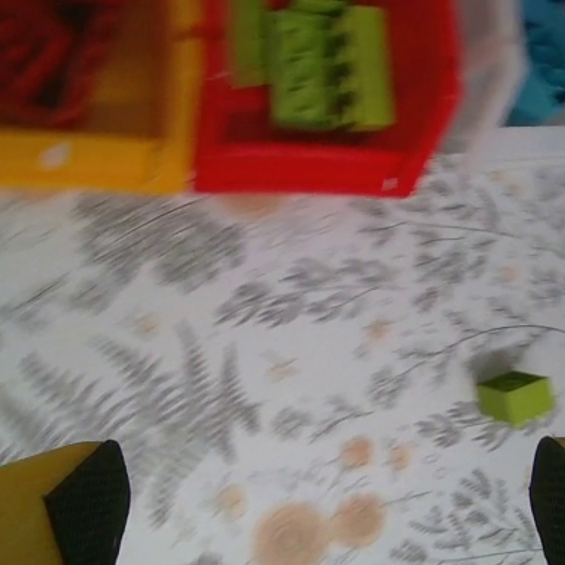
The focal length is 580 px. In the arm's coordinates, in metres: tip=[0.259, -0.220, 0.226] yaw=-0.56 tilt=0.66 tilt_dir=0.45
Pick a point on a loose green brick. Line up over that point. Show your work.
Loose green brick: pixel (515, 396)
Going straight down, the gripper lands at: (168, 363)
Gap right in the image ≈ 0.189 m
Gap up in the image ≈ -0.025 m
Image right, in the arm's axes = (cos(yaw), sin(yaw)) = (cos(-0.56), sin(-0.56)) = (0.847, -0.531)
Image up, in the arm's axes = (-sin(yaw), cos(yaw)) = (0.531, 0.847)
Move = gap right · image right + gap up · image up = 0.189 · (0.847, -0.531) + (-0.025) · (0.531, 0.847) = (0.147, -0.122) m
New position = tip + move = (0.259, -0.220) + (0.147, -0.122) = (0.406, -0.342) m
Distance to move = √(0.147² + (-0.122)²) = 0.191 m
Lined up already (within 0.02 m)? 0.191 ≥ 0.02, so no
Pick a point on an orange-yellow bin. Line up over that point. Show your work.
Orange-yellow bin: pixel (19, 161)
Going straight down, the gripper lands at: (168, 363)
Gap right in the image ≈ -0.066 m
Gap up in the image ≈ 0.088 m
Image right, in the arm's axes = (cos(yaw), sin(yaw)) = (cos(-0.56), sin(-0.56)) = (0.847, -0.531)
Image up, in the arm's axes = (-sin(yaw), cos(yaw)) = (0.531, 0.847)
Move = gap right · image right + gap up · image up = -0.066 · (0.847, -0.531) + 0.088 · (0.531, 0.847) = (-0.009, 0.110) m
New position = tip + move = (0.259, -0.220) + (-0.009, 0.110) = (0.250, -0.110) m
Distance to move = √((-0.009)² + 0.110²) = 0.110 m
Lined up already (within 0.02 m)? 0.110 ≥ 0.02, so no
